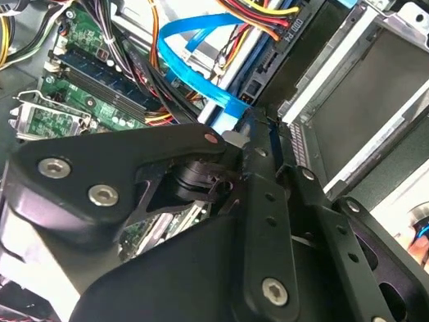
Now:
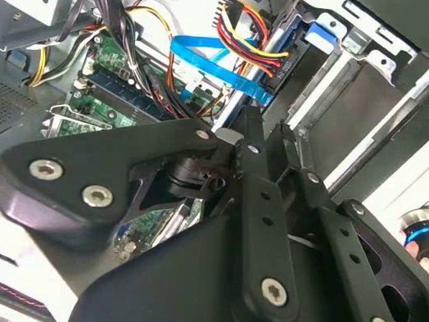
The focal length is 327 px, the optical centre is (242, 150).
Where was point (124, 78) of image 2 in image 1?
[102, 59]
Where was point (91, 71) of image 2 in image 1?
[63, 51]
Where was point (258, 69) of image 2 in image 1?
[260, 33]
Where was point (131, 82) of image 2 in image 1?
[110, 63]
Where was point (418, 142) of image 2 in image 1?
out of view
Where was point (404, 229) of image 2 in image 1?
[414, 224]
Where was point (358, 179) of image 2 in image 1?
[384, 167]
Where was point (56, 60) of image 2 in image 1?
[24, 39]
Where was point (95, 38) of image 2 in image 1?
[67, 13]
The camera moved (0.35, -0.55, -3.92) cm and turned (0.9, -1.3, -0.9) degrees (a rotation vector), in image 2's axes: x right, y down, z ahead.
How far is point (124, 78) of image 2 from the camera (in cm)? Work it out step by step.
In image 1: (102, 59)
Lens distortion: small
Corrected for the turn = (102, 59) rotated by (-0.9, 1.3, 0.9) degrees = (113, 63)
Disparity in y = 63 - 78 = -15 px
Pixels from centre = 63 - 150 = -87 px
Depth = (focal length * move down - pixels from centre * move ahead) / disparity = (327 * (-0.55) - (-87) * (-3.92)) / (-15) = (-179.85 - 341.04) / (-15) = -520.89 / (-15) = 34.7 cm
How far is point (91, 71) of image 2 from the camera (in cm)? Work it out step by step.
In image 1: (63, 51)
Lens distortion: small
Corrected for the turn = (63, 51) rotated by (-0.9, 1.3, 0.9) degrees = (75, 55)
Disparity in x = 75 - 91 = -16 px
Pixels from centre = 75 - 242 = -167 px
Depth = (focal length * move right - pixels from centre * move ahead) / disparity = (327 * 0.35 - (-167) * (-3.92)) / (-16) = (114.45 - 654.64) / (-16) = -540.19 / (-16) = 33.8 cm
